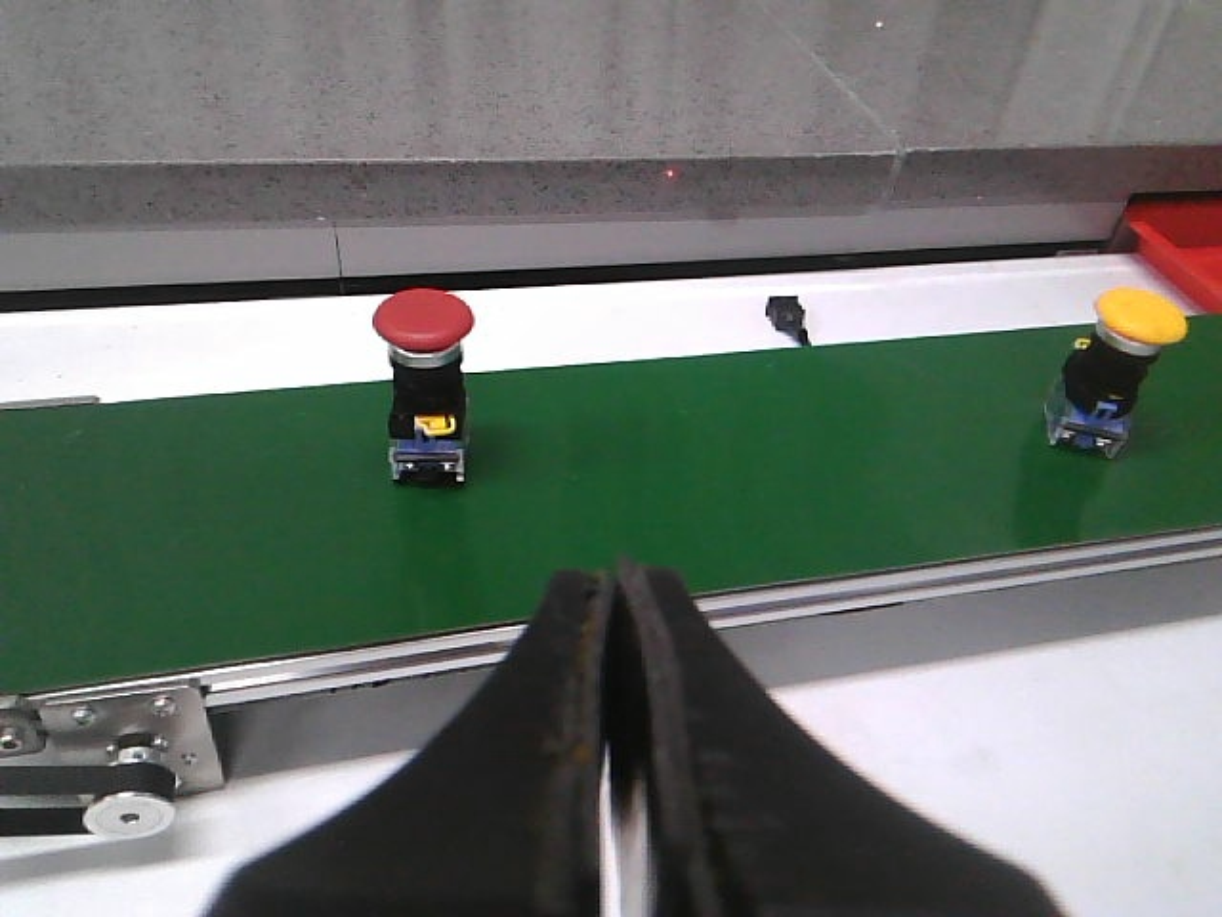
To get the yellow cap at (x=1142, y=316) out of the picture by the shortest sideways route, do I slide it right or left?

right

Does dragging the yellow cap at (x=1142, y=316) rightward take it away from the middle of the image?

yes

